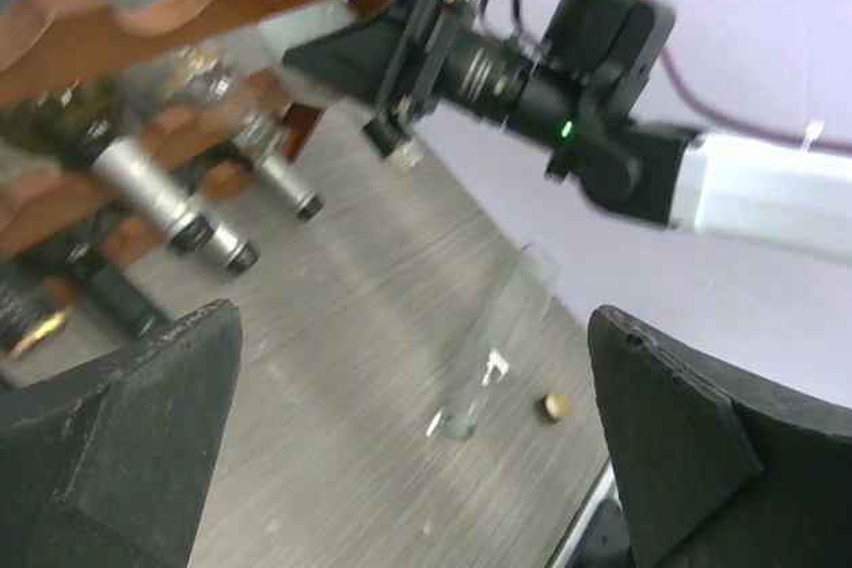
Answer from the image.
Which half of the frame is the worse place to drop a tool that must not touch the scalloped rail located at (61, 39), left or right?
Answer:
Left
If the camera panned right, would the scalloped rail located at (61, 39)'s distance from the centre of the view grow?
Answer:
Yes
